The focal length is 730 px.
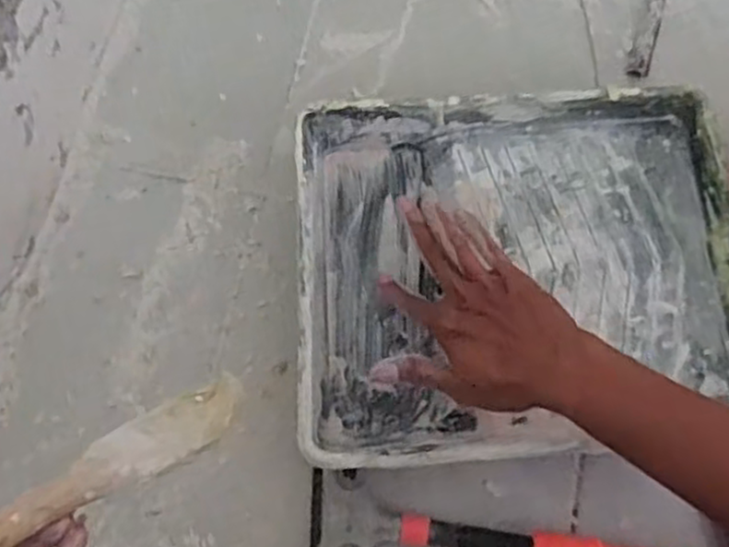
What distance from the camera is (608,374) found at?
0.451 metres

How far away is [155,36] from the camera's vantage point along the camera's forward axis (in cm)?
67.1

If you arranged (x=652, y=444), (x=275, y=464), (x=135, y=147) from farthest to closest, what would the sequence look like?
(x=135, y=147), (x=275, y=464), (x=652, y=444)

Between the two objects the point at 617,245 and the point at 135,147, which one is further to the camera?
the point at 135,147

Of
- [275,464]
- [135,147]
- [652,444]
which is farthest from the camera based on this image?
[135,147]

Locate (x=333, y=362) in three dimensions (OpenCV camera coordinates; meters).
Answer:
(-0.025, 0.070, 0.602)

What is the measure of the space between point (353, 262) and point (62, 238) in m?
0.253

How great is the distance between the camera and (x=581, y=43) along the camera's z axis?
2.241 feet

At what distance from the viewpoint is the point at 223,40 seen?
67.3cm

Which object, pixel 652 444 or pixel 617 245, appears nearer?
pixel 652 444

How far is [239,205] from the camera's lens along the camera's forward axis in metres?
0.638

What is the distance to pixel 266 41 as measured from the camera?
2.218 feet

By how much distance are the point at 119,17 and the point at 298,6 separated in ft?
0.559

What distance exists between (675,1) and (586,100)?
8.21 inches

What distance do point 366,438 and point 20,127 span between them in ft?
1.206

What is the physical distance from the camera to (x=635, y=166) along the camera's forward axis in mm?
605

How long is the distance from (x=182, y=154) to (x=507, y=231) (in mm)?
293

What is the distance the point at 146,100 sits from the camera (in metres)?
0.658

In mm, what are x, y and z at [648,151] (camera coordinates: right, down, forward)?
(239, -104, 608)

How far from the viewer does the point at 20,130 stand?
57.5 cm

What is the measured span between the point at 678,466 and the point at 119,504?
1.313 feet

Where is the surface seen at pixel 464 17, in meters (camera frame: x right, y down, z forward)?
(0.095, -0.247, 0.679)

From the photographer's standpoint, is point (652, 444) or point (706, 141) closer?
point (652, 444)
